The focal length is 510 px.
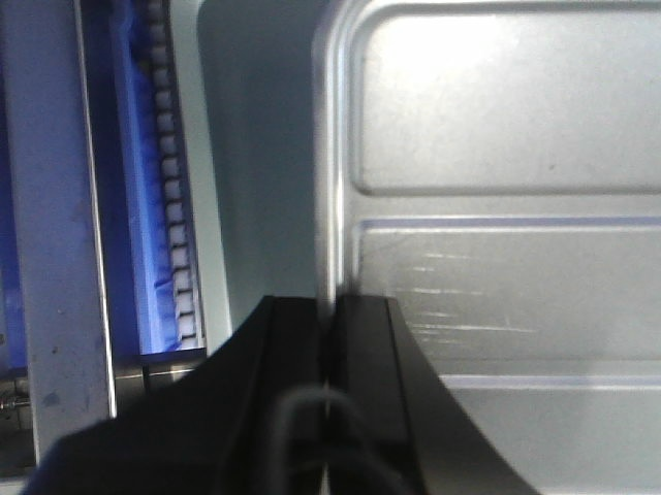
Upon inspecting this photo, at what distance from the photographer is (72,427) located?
223 mm

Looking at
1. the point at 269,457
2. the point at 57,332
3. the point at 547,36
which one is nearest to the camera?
the point at 269,457

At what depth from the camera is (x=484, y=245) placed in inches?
4.87

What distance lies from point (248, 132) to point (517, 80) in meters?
0.165

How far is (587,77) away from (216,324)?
0.631ft

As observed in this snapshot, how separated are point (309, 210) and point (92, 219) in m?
0.102

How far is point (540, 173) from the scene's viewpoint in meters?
0.120

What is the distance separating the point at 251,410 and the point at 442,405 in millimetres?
28

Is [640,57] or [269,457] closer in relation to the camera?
[269,457]

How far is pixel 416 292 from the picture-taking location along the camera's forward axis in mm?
125

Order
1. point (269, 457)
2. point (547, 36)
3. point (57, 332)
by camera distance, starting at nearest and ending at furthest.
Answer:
point (269, 457), point (547, 36), point (57, 332)

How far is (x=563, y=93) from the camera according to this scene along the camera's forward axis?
117 millimetres

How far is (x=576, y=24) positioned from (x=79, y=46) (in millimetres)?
212

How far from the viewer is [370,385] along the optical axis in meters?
0.080

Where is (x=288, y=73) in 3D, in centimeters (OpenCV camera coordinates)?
(-1.5, -7.7, 26.0)

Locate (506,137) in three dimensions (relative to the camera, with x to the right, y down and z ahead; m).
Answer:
(0.043, -0.020, 0.119)

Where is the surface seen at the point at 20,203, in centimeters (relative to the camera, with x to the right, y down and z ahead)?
(-13.2, -0.9, 22.8)

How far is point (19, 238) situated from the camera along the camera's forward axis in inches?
8.91

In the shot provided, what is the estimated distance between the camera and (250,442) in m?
0.068

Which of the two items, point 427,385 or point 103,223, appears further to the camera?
point 103,223

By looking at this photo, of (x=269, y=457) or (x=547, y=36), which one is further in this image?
(x=547, y=36)

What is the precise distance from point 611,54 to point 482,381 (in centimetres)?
8.4

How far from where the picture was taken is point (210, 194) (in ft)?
0.832
